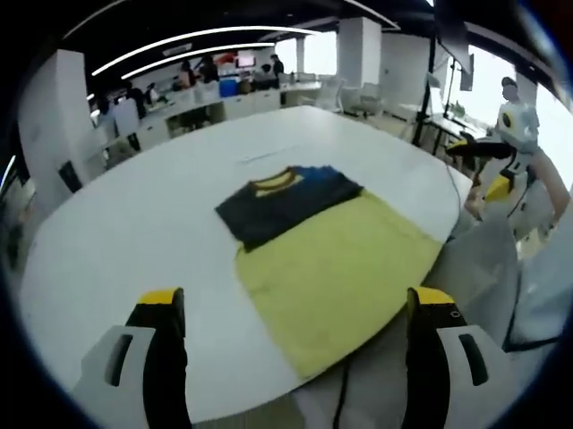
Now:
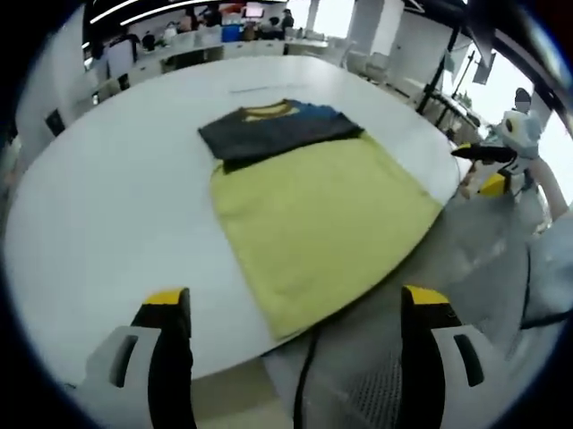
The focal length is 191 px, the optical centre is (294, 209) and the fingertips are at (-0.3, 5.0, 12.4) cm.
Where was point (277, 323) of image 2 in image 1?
[302, 366]
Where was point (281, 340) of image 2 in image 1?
[308, 378]
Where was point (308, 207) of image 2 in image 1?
[321, 275]
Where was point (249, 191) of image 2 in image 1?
[269, 268]
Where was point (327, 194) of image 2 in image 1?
[336, 260]
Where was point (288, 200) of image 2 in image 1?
[304, 271]
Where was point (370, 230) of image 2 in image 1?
[375, 285]
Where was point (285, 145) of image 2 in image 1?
[295, 218]
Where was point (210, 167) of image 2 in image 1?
[233, 248]
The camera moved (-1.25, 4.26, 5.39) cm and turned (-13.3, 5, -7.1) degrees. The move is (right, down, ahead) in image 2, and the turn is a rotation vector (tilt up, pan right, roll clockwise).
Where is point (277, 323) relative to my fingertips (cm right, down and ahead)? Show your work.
Match in image 1: (302, 366)
Lens distortion: too large to triangulate
Depth ≈ 16.7 cm
Right of the camera ≈ -1.8 cm
Down from the camera ≈ 11.5 cm
Offset = (right, down, depth) - fingertips = (-1.8, 11.5, 16.7) - (-0.3, 5.0, 12.4) = (-1.5, 6.5, 4.3) cm
If I closed now, would that point be between the fingertips? no
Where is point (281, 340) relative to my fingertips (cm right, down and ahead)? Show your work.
Match in image 1: (308, 378)
Lens distortion: too large to triangulate
Depth ≈ 16.0 cm
Right of the camera ≈ -1.3 cm
Down from the camera ≈ 13.3 cm
Offset = (right, down, depth) - fingertips = (-1.3, 13.3, 16.0) - (-0.3, 5.0, 12.4) = (-1.0, 8.3, 3.6) cm
If I closed now, would that point be between the fingertips? no
